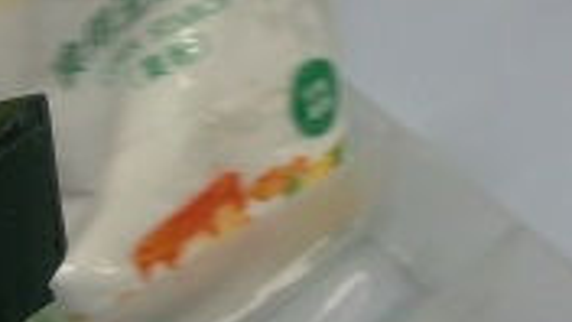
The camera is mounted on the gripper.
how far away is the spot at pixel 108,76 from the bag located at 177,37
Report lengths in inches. Approximately 0.9 inches
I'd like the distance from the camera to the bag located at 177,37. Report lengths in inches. Approximately 7.5 inches
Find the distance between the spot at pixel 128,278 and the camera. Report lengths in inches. Approximately 7.7 inches
